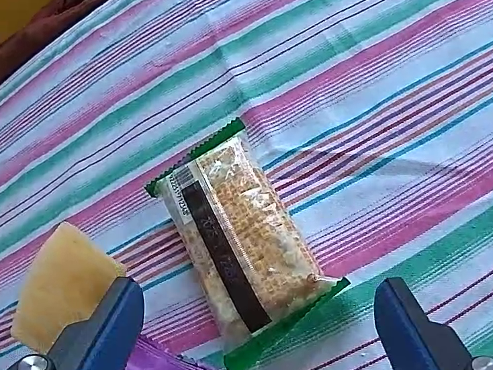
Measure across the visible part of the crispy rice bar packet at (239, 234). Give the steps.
Actual size ≈ 4.8 cm
Endpoints: (192, 264), (284, 207)
Size in the image = √((284 − 192)² + (264 − 207)²) = 108 px
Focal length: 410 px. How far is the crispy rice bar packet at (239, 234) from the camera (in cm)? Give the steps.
Distance = focal length × actual size / size in the image = 410 × 4.8 / 108 = 18.2 cm
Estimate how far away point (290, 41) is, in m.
0.254
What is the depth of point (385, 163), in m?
0.192
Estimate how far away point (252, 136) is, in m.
0.229
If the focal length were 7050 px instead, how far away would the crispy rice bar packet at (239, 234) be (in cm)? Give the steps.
Distance = focal length × actual size / size in the image = 7050 × 4.8 / 108 = 313.3 cm
